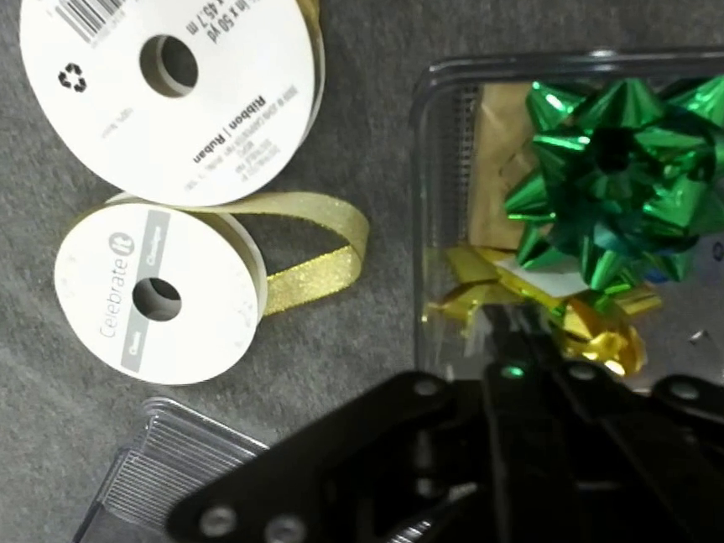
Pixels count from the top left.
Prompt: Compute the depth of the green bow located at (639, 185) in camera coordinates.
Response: Looks like 157mm.

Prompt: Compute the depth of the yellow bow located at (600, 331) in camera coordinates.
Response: Looks like 176mm.

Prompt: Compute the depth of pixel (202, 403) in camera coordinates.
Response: Looks like 300mm.

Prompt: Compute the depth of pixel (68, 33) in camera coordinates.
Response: Looks like 214mm.

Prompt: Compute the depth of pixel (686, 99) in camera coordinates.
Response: Looks like 153mm.

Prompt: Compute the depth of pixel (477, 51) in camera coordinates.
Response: Looks like 219mm.

